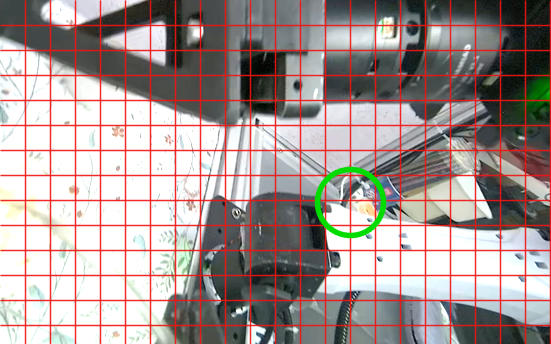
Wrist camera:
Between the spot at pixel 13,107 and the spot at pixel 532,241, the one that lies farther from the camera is the spot at pixel 532,241.
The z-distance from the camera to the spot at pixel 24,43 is 8.4cm.
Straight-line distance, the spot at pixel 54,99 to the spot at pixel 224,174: 25.1cm.
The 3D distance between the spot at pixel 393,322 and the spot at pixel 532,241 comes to 31.0cm.
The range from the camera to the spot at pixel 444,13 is 13.8cm.
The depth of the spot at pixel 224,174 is 48.1cm.
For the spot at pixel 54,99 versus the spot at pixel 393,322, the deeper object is the spot at pixel 393,322.
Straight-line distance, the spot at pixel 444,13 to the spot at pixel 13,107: 36.9cm.
